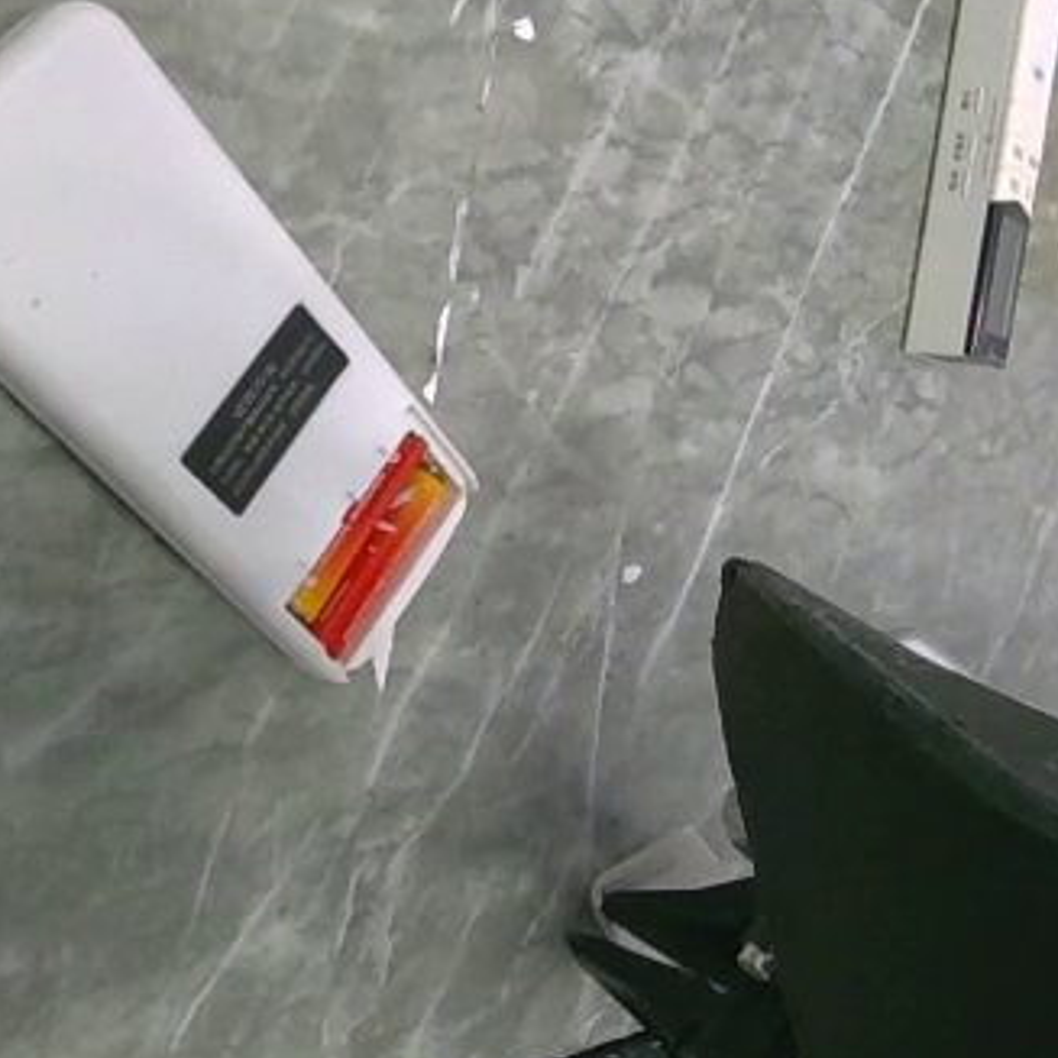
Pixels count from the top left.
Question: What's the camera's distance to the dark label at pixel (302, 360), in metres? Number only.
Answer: 0.23

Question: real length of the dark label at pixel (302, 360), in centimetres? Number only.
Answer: 4

